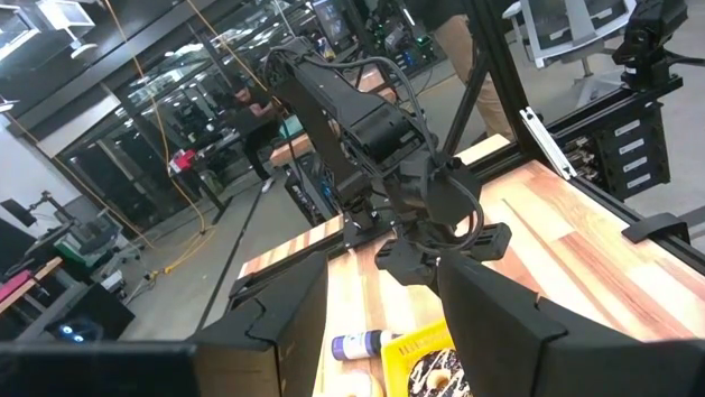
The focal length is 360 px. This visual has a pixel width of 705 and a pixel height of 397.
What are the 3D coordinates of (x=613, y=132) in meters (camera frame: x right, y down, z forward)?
(0.508, -0.127, 0.697)

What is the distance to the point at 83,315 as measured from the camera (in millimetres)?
3061

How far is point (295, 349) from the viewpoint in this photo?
6.7 centimetres

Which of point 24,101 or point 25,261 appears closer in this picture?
point 25,261

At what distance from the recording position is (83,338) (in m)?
2.994

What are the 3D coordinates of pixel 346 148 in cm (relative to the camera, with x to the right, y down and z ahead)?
(-0.7, -6.0, 44.0)

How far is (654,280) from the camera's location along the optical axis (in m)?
0.405

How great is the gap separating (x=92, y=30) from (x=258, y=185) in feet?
8.322

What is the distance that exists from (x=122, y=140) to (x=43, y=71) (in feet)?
3.494

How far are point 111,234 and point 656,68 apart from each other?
210.97 inches

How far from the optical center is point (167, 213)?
4.856 metres

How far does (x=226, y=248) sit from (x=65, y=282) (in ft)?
4.765

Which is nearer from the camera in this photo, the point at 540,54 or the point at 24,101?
the point at 540,54

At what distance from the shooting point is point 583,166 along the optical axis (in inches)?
28.98

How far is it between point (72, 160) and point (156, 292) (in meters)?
2.213

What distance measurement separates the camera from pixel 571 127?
71.5 centimetres

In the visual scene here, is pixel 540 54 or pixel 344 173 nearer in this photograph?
pixel 344 173

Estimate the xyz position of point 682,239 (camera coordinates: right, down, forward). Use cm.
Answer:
(40.9, 5.1, 44.3)

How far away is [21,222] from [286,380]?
16.232ft

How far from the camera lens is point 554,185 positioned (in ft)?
2.065

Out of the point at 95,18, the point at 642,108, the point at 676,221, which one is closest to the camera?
the point at 676,221

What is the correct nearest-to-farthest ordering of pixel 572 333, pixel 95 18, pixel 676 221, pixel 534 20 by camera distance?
1. pixel 572 333
2. pixel 676 221
3. pixel 534 20
4. pixel 95 18

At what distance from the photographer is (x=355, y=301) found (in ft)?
2.123
